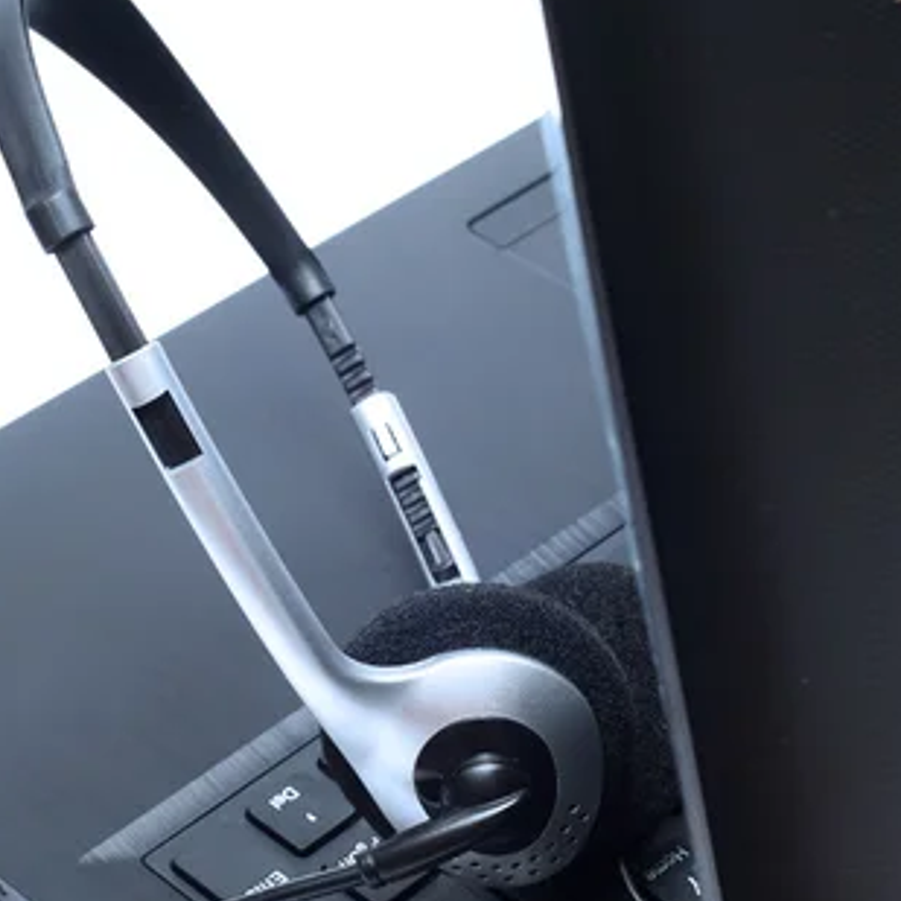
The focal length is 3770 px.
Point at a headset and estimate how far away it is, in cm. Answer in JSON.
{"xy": [389, 701], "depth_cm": 67.1}
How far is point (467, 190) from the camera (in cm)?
90.7
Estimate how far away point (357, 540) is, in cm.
79.3
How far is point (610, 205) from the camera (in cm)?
48.1
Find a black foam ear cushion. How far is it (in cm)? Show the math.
Position in the image: (529, 640)
Edge pixels: (415, 596), (631, 739)
Size in pixels = √((631 − 415)² + (739 − 596)²) = 259 px
Physical size ≈ 4.7 cm
Depth = focal length × physical size ÷ size in pixels = 3770 × 4.7 ÷ 259 = 68.4 cm
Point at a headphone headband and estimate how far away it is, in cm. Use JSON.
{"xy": [129, 77], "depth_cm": 74.9}
